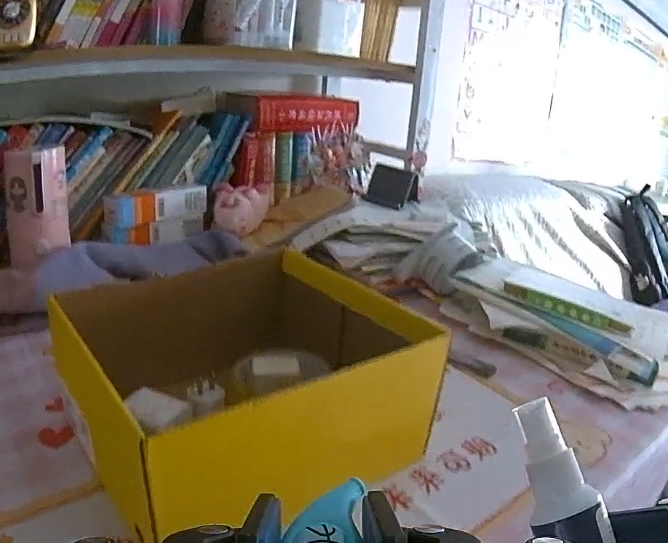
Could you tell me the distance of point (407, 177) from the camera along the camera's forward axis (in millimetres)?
922

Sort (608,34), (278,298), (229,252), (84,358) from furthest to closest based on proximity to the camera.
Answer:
(608,34) > (229,252) > (278,298) > (84,358)

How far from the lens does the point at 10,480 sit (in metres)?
0.356

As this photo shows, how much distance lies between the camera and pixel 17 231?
2.059 ft

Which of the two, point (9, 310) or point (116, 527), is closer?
point (116, 527)

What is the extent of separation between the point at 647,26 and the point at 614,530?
2.614 meters

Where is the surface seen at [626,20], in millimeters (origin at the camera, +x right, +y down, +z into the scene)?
(1216, -1127, 1903)

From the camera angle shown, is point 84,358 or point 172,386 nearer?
point 84,358

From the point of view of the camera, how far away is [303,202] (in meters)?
0.887

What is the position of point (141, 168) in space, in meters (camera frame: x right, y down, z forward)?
(-0.286, -0.164, 0.780)

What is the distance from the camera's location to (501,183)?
1456 millimetres

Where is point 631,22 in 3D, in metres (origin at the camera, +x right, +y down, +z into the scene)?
(1.263, -1.145, 1.935)

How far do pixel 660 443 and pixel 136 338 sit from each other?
1.863ft

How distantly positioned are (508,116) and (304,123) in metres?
0.918

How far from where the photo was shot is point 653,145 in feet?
7.931

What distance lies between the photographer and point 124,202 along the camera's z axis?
0.718 metres

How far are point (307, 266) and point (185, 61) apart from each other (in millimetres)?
453

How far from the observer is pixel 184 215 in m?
0.794

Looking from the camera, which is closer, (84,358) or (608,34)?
(84,358)

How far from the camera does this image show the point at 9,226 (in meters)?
0.626

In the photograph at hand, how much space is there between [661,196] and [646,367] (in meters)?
1.944

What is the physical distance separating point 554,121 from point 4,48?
1.720 m

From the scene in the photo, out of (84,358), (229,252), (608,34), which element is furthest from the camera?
(608,34)
